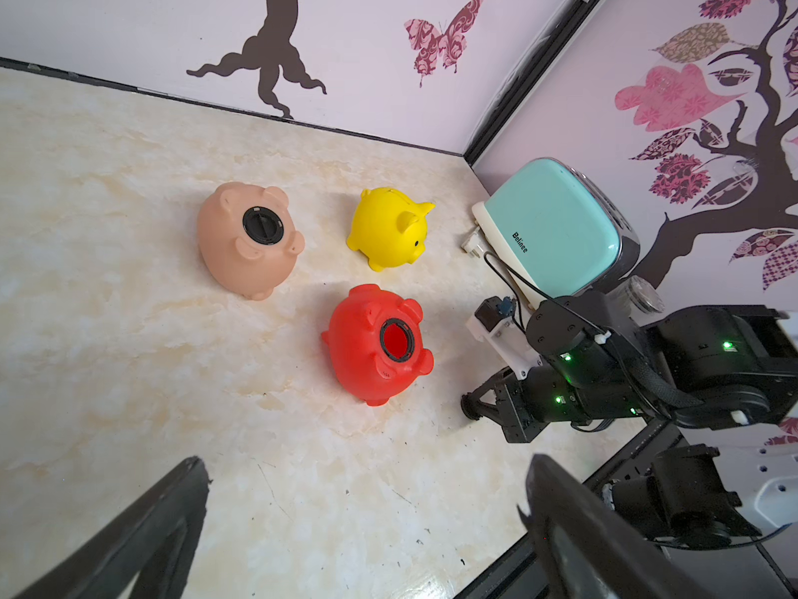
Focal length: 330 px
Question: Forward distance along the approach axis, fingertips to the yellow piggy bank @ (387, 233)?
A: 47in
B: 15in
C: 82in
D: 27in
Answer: B

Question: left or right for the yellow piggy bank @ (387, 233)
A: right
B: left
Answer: A

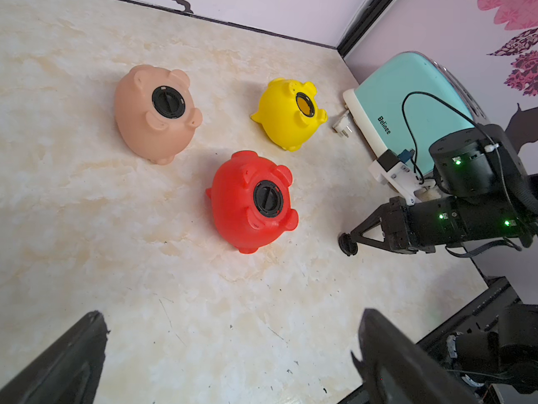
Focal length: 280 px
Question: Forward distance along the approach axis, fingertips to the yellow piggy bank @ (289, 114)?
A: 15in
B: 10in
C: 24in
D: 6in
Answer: A

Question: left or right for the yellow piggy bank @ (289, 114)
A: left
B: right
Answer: B

